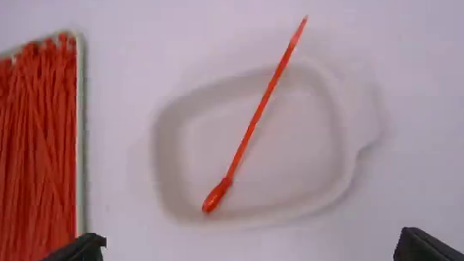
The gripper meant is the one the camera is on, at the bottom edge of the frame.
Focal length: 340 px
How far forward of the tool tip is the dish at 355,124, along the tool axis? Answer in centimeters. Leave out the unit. 18.7
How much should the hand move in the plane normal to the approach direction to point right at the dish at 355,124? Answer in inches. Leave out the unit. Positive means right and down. [3.5, 1.9]
